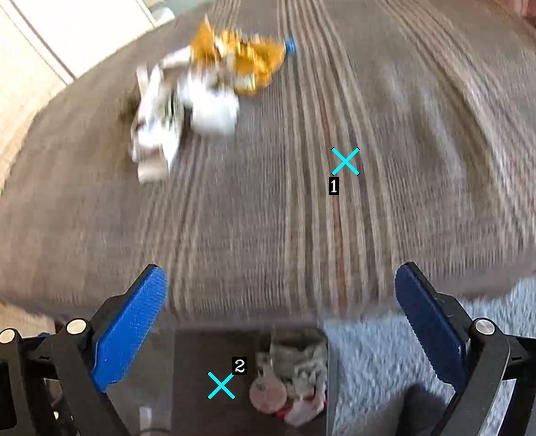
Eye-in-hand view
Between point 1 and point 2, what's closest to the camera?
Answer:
point 1
